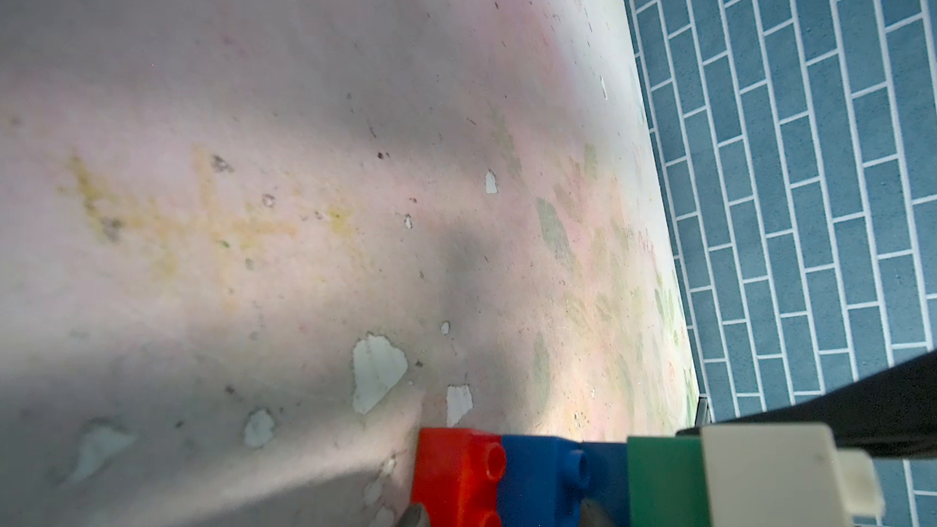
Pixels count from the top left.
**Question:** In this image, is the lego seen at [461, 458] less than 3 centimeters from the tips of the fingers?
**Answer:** yes

